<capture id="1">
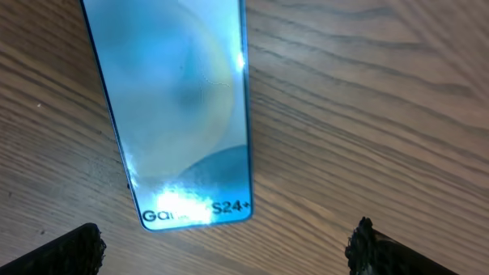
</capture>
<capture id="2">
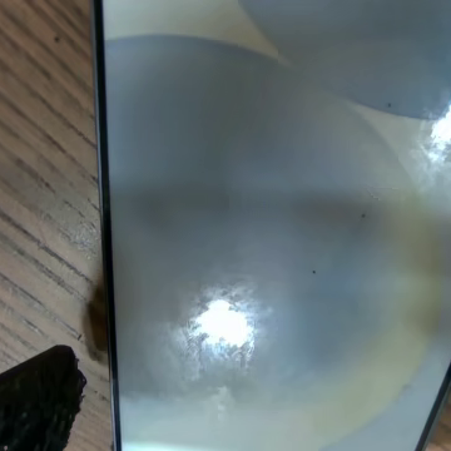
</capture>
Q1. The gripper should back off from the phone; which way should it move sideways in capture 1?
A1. right

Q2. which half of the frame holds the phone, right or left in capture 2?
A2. right

